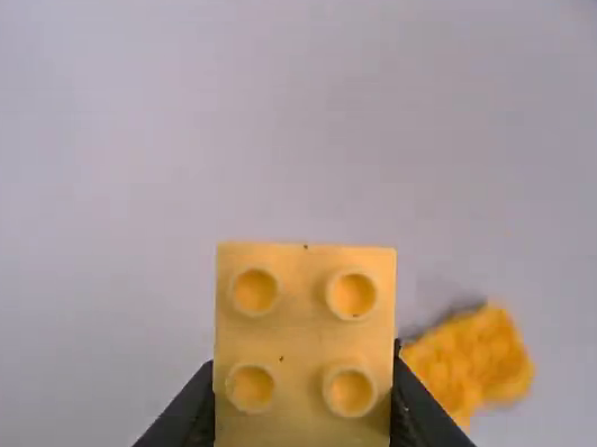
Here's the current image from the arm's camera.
Compared with the point at column 24, row 73, the point at column 335, row 53 is farther from the lens by 5.0 cm.
Compared with the point at column 129, row 345, the point at column 476, row 229 is farther from the lens by 6.4 cm.
Compared with the point at column 503, row 394, the point at column 516, row 163 is farther from the lens by 8.3 cm.
The point at column 469, row 358 appears at a camera distance of 27.2 cm.
Between the point at column 503, row 394 and the point at column 335, row 53, the distance is 26.4 cm.
